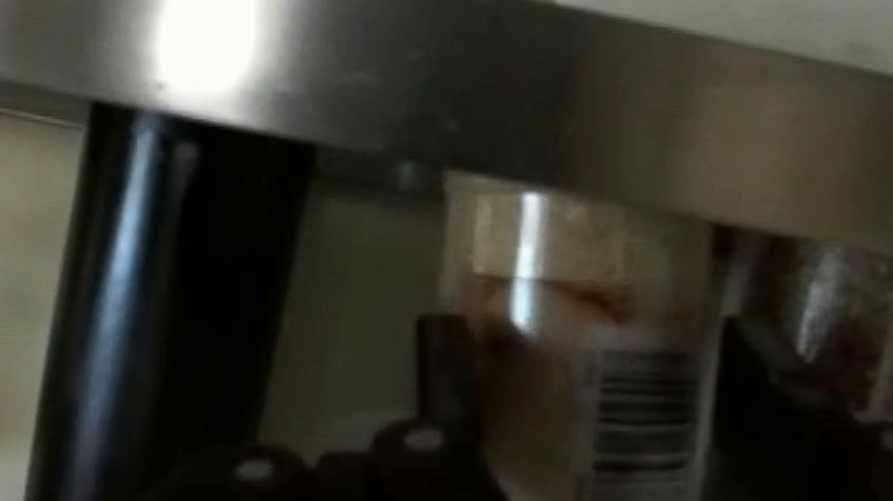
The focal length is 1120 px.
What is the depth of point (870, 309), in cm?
18.8
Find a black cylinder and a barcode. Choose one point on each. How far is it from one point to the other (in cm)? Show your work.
Black cylinder: pixel (188, 185), depth ~ 18.3 cm
Barcode: pixel (644, 384), depth ~ 16.7 cm
Gap in the image plane ~ 7.7 cm
Depth gap = 18.3 - 16.7 = 1.6 cm
Distance = sqrt(gap in the image plane**2 + depth gap**2) = sqrt(7.7**2 + 1.6**2) = 7.9 cm
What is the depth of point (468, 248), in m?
0.17
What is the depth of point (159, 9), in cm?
14.7
